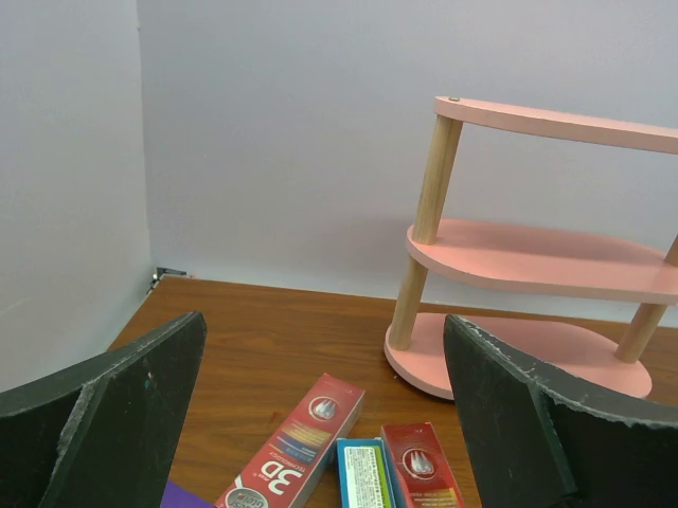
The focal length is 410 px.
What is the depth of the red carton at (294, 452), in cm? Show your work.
Actual size ≈ 6.1 cm
Opposite edges: (273, 434), (321, 474)
Size in the image = sqrt((321 - 273)^2 + (474 - 434)^2) = 62 px
Distance from the camera = focal length * actual size / size in the image = 410 * 6.1 / 62 = 40.3 cm
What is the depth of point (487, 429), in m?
0.105
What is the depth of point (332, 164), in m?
0.682
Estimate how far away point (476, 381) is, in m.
0.114
